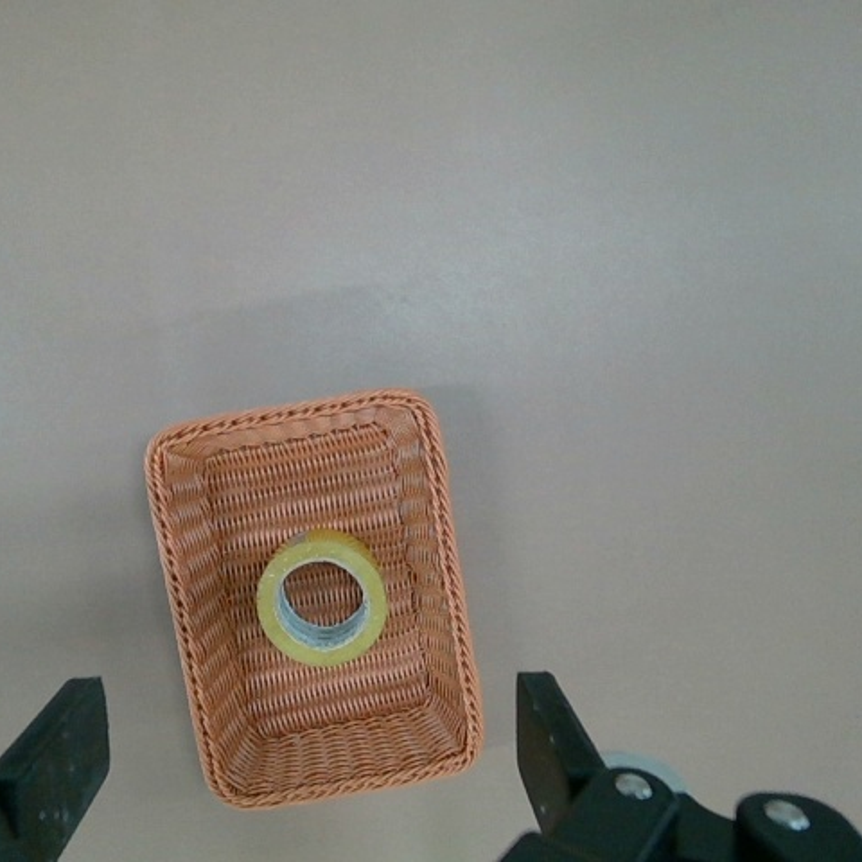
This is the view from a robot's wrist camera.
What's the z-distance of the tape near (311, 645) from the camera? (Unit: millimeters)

595

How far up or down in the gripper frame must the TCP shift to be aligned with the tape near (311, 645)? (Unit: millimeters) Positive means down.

171

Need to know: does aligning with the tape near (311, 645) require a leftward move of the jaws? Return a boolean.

True

